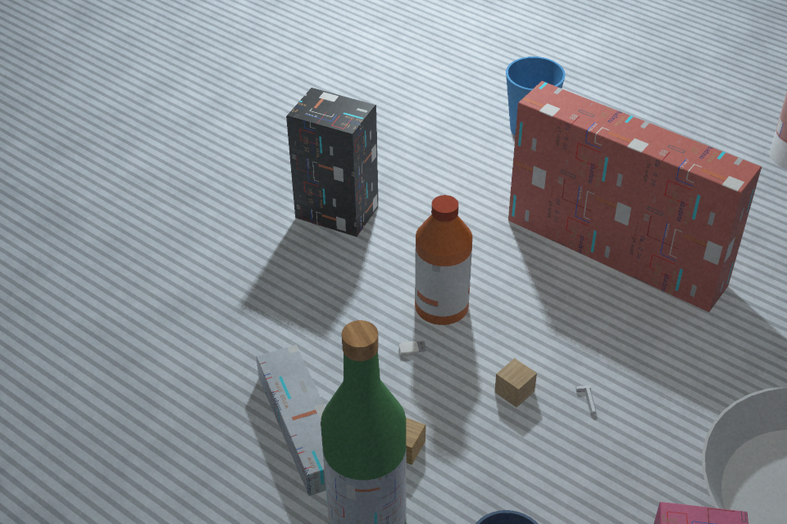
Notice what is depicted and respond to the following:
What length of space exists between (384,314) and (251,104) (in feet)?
1.532

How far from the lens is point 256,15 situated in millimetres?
1839

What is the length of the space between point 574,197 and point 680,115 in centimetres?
34.7

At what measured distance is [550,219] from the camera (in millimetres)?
1429

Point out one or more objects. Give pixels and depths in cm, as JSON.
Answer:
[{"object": "bottle", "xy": [443, 264], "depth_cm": 127.7}, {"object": "box", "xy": [334, 160], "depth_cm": 138.5}]

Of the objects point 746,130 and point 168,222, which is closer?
point 168,222

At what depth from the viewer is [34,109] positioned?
1.660 metres

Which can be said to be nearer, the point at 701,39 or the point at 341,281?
the point at 341,281

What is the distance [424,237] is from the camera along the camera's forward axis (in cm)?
127.6

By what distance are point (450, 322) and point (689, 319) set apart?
0.928ft

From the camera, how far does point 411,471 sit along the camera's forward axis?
119.7cm

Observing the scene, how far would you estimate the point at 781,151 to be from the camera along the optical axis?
1540 mm

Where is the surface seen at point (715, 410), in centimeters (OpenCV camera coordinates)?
(35.3, 16.3, 125.2)

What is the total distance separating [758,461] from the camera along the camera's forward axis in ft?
3.931

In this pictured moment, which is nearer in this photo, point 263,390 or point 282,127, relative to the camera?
point 263,390

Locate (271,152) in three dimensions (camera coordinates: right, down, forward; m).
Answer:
(-0.169, -0.152, 1.584)

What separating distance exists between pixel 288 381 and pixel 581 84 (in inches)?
28.34

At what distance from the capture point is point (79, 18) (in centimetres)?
183.6
